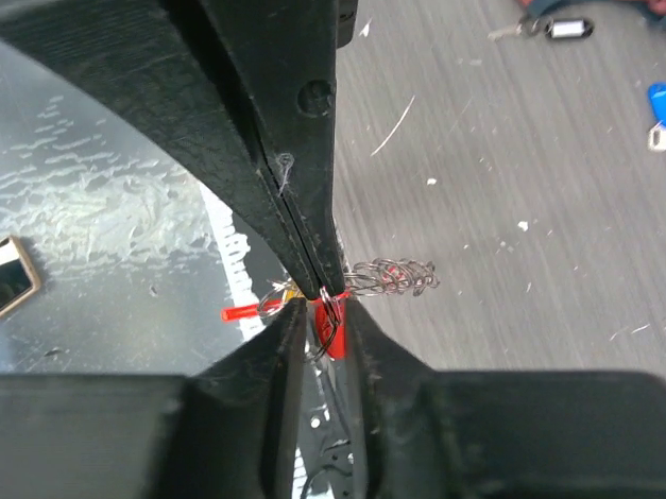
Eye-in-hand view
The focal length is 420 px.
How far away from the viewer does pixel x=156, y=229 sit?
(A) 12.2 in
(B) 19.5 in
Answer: (B) 19.5 in
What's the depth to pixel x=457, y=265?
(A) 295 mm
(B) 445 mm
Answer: (B) 445 mm
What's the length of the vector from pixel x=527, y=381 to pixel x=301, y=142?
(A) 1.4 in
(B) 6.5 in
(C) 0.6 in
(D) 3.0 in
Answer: (D) 3.0 in
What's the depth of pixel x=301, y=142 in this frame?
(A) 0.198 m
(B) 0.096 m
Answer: (B) 0.096 m
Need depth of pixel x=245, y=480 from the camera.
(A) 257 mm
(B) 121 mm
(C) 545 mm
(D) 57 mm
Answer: (D) 57 mm
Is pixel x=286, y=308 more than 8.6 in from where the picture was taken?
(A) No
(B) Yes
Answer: (A) No
